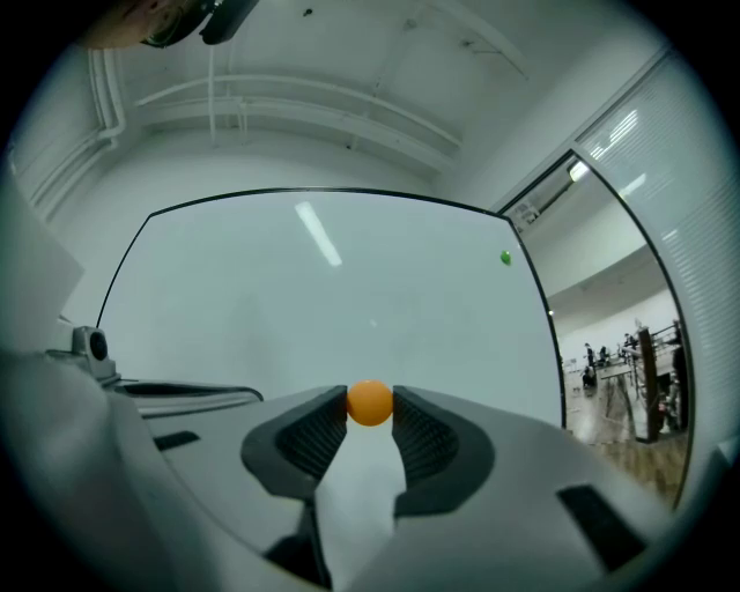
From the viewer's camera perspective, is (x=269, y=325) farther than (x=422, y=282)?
No

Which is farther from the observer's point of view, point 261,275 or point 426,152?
point 426,152

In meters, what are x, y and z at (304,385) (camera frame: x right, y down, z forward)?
(-0.088, 0.115, 0.205)

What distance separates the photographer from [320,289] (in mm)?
264

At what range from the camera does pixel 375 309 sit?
0.857ft

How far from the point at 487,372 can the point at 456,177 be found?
6.577ft

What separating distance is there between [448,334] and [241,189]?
1457 mm

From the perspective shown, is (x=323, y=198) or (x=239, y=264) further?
(x=323, y=198)

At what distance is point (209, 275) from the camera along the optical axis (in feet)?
0.817

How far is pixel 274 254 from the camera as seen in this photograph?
28.1 cm

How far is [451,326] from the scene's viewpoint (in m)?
0.263

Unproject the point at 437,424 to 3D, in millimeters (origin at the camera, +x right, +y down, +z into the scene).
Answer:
(28, 54, 62)

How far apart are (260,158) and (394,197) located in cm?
150.2

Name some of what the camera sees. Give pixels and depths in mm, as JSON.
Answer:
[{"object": "small orange ball magnet", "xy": [370, 402], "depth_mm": 102}, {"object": "small green magnet", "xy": [505, 258], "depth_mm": 341}]

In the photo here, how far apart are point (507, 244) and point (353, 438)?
0.515m

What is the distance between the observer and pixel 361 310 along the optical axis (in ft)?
0.847

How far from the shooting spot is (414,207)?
1.229 ft

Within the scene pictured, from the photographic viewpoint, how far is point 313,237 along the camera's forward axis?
305mm
